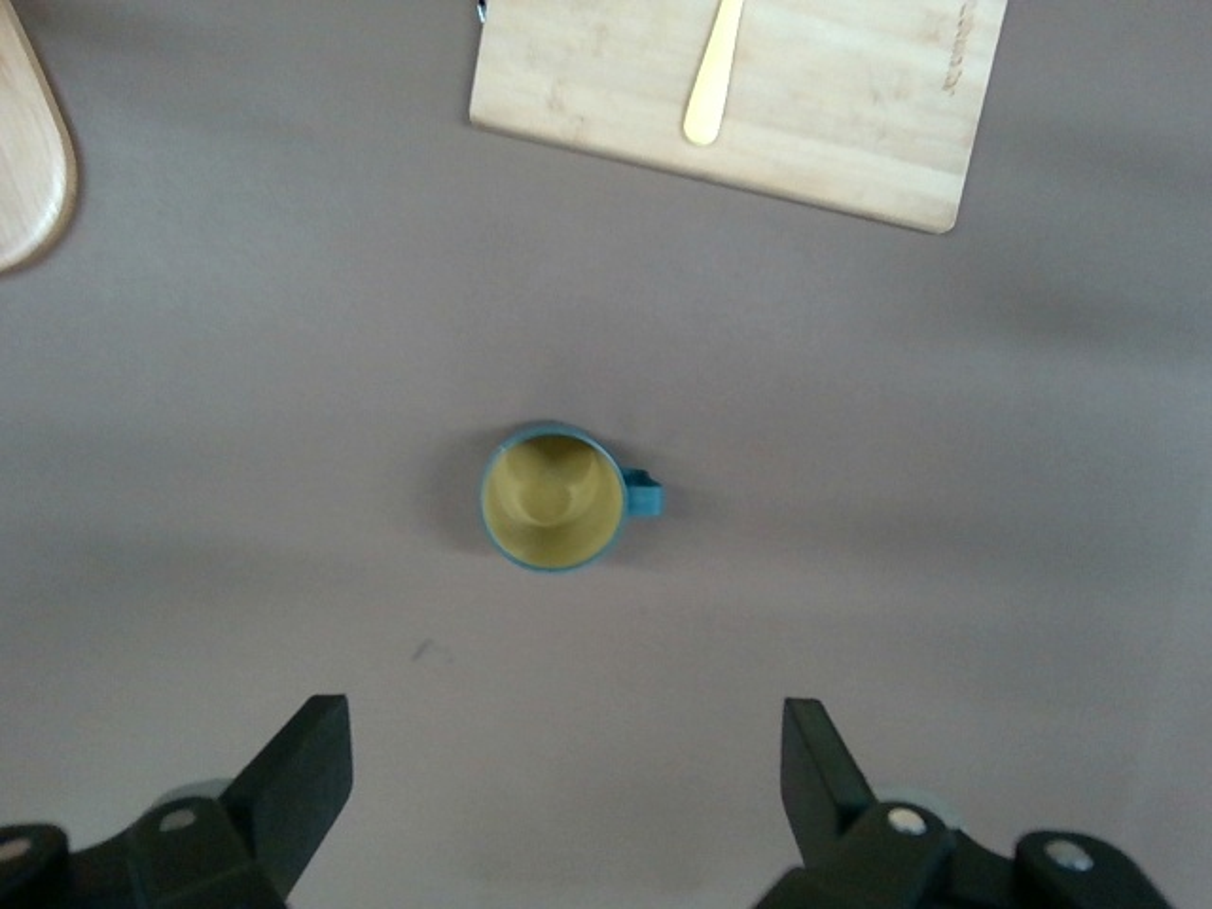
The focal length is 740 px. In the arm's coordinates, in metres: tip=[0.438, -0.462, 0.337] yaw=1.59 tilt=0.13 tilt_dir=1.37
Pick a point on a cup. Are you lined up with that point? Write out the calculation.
Cup: pixel (557, 497)
Where the gripper would land: (535, 498)
Error right in the image: about 0.015 m
Error up in the image: about 0.001 m
Image right, in the arm's axes = (cos(yaw), sin(yaw)) = (cos(1.59), sin(1.59)) = (-0.019, 1.000)
Image up, in the arm's axes = (-sin(yaw), cos(yaw)) = (-1.000, -0.019)
Move = error right * image right + error up * image up = 0.015 * (-0.019, 1.000) + 0.001 * (-1.000, -0.019) = (-0.001, 0.015) m
Goal = tip + move = (0.438, -0.462) + (-0.001, 0.015) = (0.437, -0.447) m
Distance to move = sqrt((-0.001)^2 + 0.015^2) = 0.015 m
Lined up (within 0.02 m)? 0.015 < 0.02, so yes
